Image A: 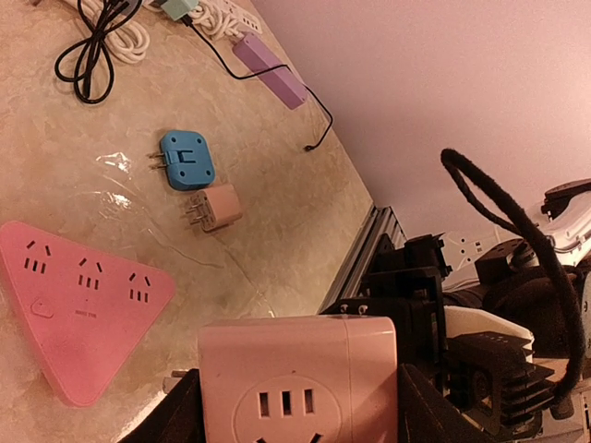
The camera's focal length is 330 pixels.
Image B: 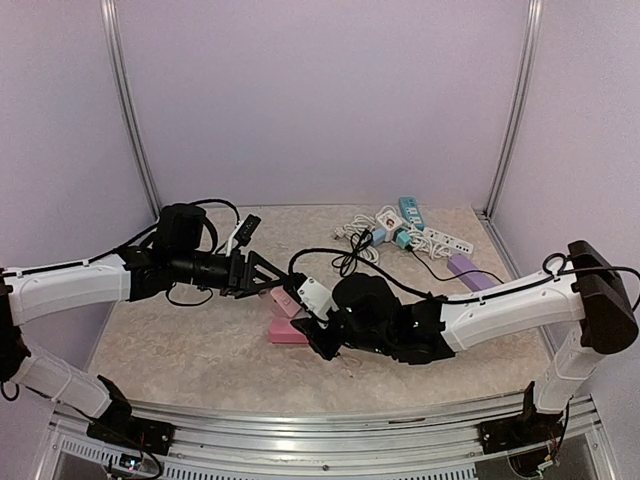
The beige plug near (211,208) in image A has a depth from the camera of 32.1 cm.
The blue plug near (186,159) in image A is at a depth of 32.7 cm.
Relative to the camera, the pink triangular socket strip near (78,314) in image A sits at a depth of 18.0 cm.
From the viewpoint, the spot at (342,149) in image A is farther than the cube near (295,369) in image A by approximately 60.3 cm.
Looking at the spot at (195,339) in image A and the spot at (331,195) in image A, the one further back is the spot at (331,195) in image A.
